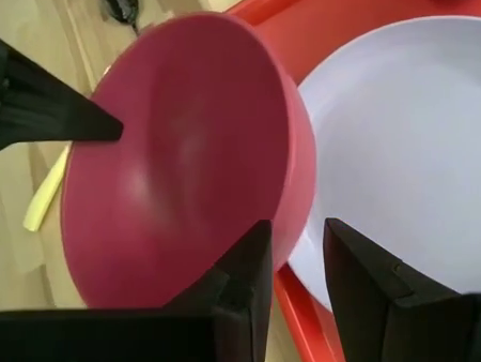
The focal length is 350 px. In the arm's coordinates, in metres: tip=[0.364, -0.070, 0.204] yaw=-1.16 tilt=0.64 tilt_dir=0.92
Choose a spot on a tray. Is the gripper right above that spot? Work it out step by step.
Tray: at (307, 13)
Going straight down, the gripper lands at: (357, 239)
Error right in the image ≈ -0.037 m
Error up in the image ≈ 0.218 m
Image right, in the arm's axes = (cos(yaw), sin(yaw)) = (cos(-1.16), sin(-1.16)) = (0.399, -0.917)
Image up, in the arm's axes = (-sin(yaw), cos(yaw)) = (0.917, 0.399)
Move = error right · image right + error up · image up = -0.037 · (0.399, -0.917) + 0.218 · (0.917, 0.399) = (0.185, 0.121) m
Target = tip + move = (0.364, -0.070) + (0.185, 0.121) = (0.549, 0.051) m
Length of the move = √(0.185² + 0.121²) = 0.221 m
Lined up (within 0.02 m)? 0.221 ≥ 0.02, so no
